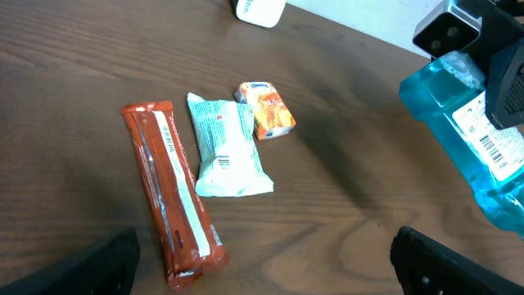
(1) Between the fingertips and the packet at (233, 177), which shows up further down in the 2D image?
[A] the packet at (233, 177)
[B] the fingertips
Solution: B
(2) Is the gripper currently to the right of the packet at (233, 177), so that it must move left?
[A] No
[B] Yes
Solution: B
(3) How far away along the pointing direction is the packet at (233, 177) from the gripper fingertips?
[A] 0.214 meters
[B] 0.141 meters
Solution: B
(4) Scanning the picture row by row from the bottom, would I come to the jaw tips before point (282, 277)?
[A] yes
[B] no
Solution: B
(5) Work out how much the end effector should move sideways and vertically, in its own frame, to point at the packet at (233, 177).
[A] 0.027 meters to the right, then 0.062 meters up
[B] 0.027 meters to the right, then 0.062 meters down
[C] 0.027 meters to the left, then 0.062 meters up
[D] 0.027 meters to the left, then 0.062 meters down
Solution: D
